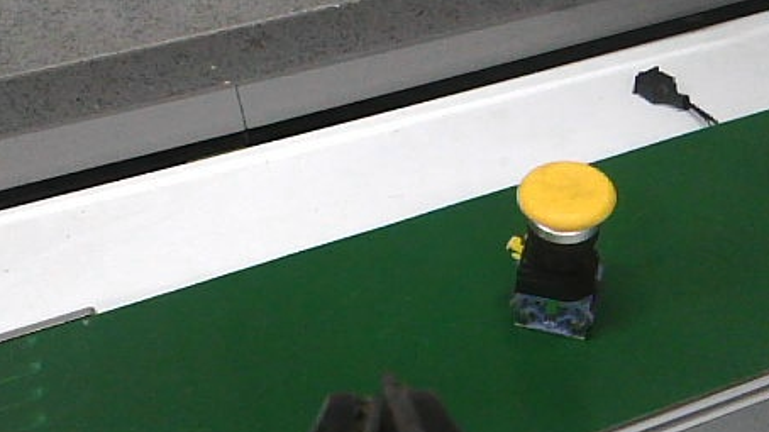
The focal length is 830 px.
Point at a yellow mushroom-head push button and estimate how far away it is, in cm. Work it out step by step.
Position in the image: (564, 197)
Opposite edges: (519, 239), (597, 254)
Apparent size = sqrt((597 - 519)^2 + (254 - 239)^2) = 79 px
Real size: about 3.2 cm
Depth = focal length * real size / apparent size = 830 * 3.2 / 79 = 33.6 cm
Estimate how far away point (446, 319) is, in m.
0.381
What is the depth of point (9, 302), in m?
0.503
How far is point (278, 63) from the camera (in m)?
0.546
